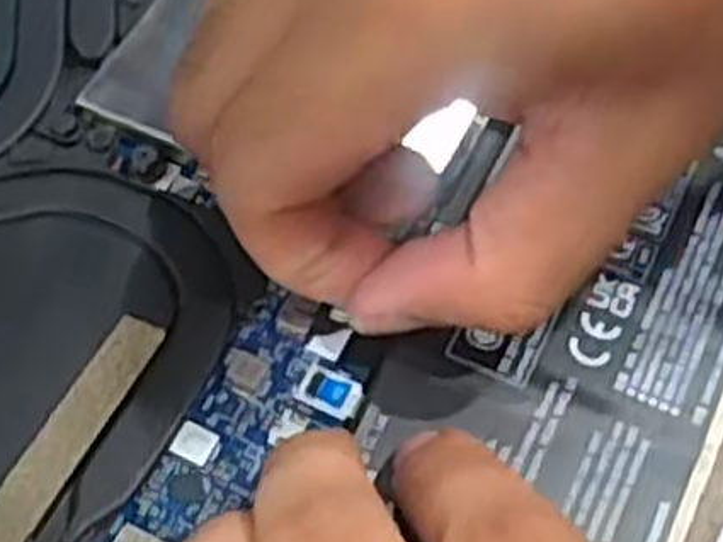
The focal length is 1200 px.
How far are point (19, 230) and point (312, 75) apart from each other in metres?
0.080

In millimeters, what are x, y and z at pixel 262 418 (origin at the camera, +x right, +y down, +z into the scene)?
(-18, 27, 221)

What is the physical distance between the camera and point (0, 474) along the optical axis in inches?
7.88

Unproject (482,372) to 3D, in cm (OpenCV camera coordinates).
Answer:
(2.2, 1.9, 22.7)

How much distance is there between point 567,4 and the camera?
171mm

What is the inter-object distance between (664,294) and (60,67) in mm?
134

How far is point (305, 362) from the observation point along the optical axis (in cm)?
22.9

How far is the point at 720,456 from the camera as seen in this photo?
224 mm

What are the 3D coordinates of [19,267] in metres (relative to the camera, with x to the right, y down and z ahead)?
(-0.066, -0.001, 0.226)

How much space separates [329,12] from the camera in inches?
7.07

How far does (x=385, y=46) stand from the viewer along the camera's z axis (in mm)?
174

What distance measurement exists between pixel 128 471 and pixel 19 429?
0.069 ft

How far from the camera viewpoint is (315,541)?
0.501ft

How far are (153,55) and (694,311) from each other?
0.123m

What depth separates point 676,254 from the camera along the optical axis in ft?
0.816

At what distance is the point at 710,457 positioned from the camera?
223mm

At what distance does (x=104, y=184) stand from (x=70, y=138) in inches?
0.60

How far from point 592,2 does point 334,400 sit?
0.088m
